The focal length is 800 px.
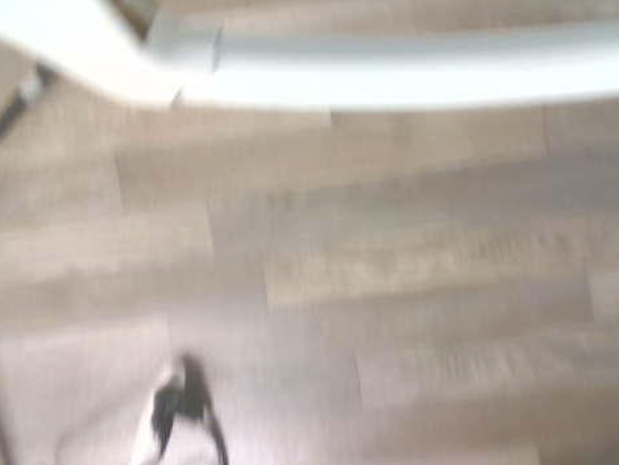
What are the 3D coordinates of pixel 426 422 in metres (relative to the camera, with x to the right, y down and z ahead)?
(0.143, 0.234, 0.983)

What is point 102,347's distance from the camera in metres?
1.009

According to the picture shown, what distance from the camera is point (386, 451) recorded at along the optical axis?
99.2 centimetres

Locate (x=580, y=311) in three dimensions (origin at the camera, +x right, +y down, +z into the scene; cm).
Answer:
(32.3, 9.4, 94.5)

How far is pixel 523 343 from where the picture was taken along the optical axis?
95.8 cm

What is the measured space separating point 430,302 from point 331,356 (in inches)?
5.46

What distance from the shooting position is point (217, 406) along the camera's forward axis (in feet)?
3.309

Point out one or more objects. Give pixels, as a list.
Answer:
- handle (486, 53)

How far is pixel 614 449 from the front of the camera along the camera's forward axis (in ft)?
3.169

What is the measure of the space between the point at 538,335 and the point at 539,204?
0.518 ft

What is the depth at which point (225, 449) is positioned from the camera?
101.7cm

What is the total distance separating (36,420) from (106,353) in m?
0.128

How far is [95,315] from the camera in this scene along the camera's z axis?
1004 mm

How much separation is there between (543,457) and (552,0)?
54.8 centimetres

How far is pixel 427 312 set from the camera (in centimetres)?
96.4
